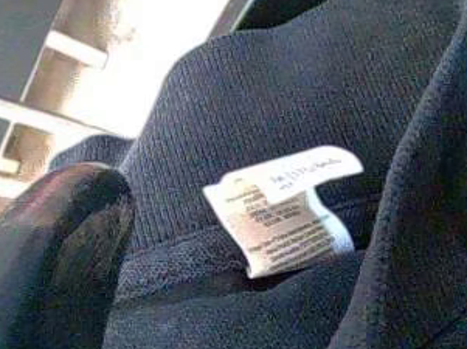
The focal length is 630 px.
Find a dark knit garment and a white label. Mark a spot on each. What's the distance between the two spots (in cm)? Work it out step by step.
Dark knit garment: at (298, 100), depth ~ 15.7 cm
White label: at (281, 210), depth ~ 13.9 cm
Offset in the image plane ~ 2.6 cm
Depth offset = 15.7 - 13.9 = 1.8 cm
Straight-line distance = sqrt(offset in the image plane**2 + depth offset**2) = sqrt(2.6**2 + 1.8**2) = 3.2 cm
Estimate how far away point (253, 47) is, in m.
0.174
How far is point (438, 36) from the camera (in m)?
0.139
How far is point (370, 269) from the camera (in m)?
0.096
